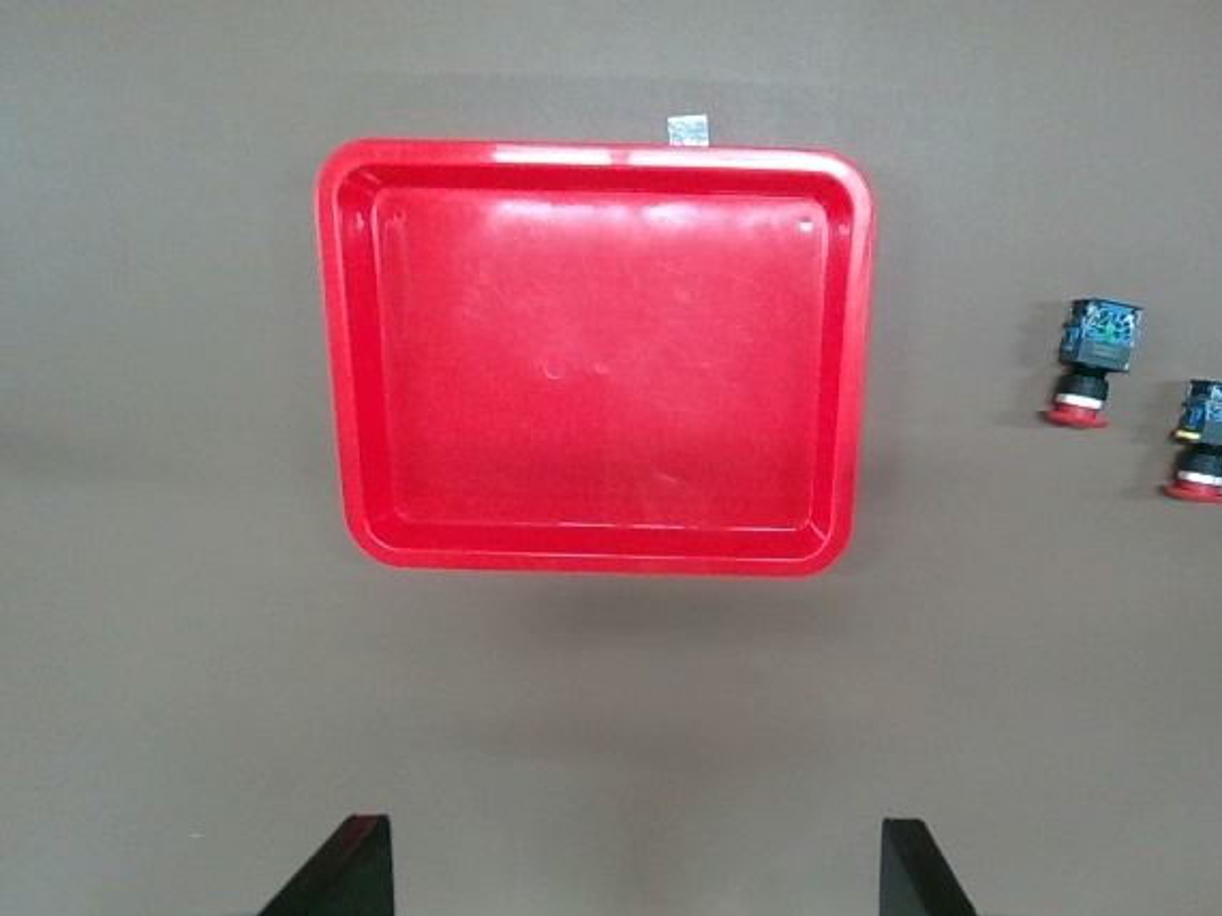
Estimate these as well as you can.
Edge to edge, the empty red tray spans 33 cm.
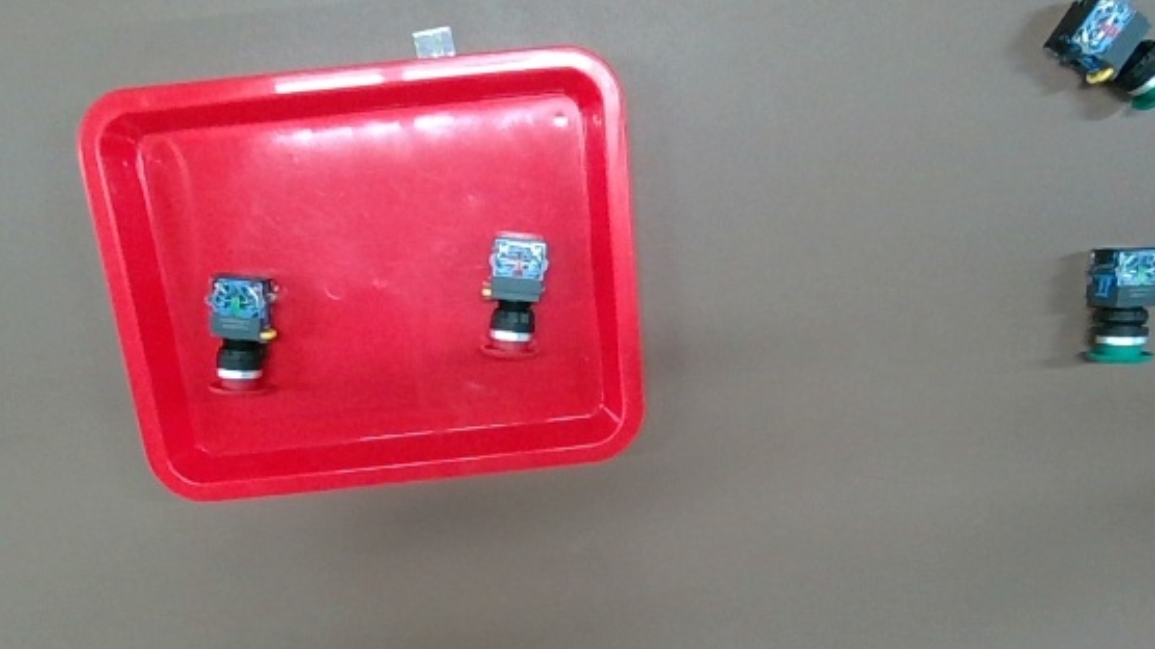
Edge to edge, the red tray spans 33 cm.
